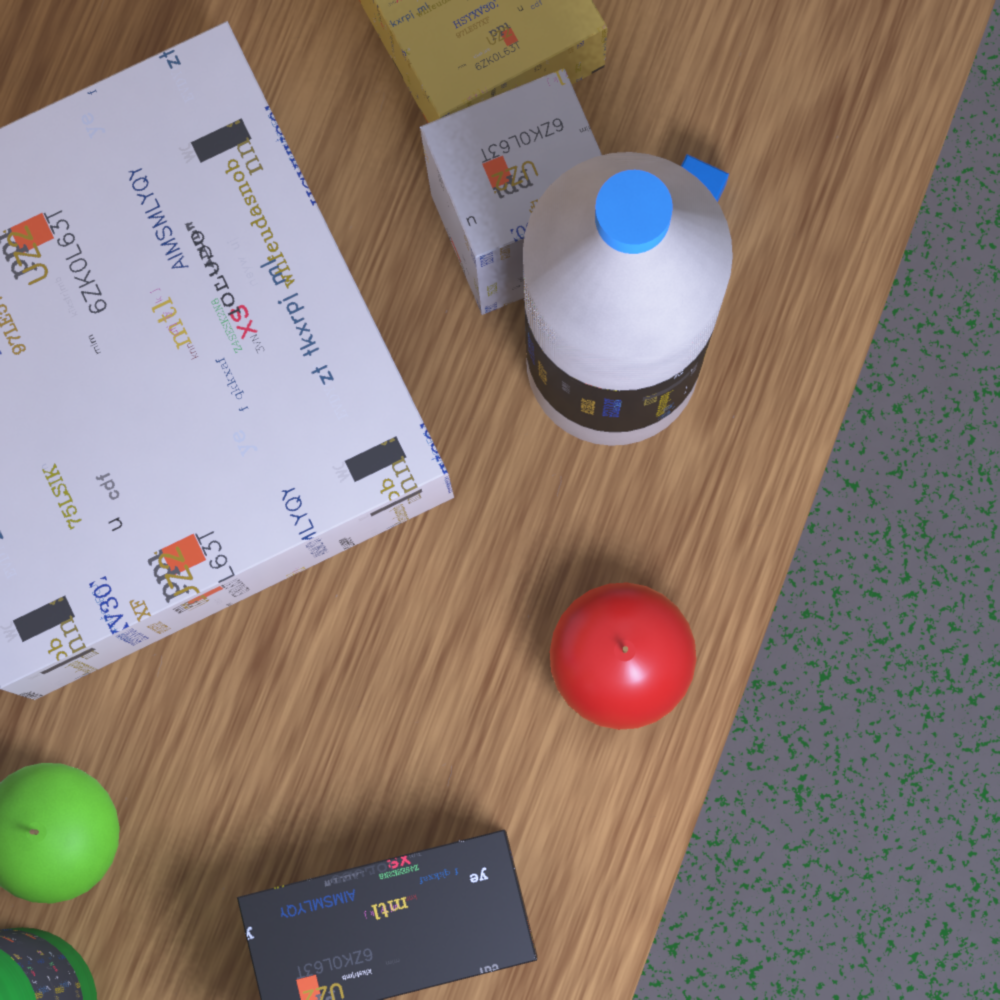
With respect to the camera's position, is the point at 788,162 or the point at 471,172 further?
the point at 788,162

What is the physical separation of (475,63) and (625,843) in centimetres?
39.2

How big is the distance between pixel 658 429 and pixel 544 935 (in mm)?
258

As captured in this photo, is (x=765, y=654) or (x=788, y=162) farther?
(x=765, y=654)

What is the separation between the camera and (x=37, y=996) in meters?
1.140

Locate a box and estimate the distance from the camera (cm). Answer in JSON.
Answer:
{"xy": [502, 176], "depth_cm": 120.7}

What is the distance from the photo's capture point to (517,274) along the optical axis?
1271mm

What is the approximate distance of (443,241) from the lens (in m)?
1.334

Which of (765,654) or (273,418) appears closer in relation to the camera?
(273,418)

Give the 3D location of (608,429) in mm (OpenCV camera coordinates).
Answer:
(53, -34, 1270)

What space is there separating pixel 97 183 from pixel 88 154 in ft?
0.050

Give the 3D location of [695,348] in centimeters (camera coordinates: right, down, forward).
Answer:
(8.5, -6.6, 113.6)

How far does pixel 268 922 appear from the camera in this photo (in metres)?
1.218

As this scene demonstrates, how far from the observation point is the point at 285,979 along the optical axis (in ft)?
3.985

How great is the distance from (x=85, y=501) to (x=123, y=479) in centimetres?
2.1

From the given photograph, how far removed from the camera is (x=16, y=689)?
1.246 meters

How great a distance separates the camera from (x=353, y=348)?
124.0 cm

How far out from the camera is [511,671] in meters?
1.303
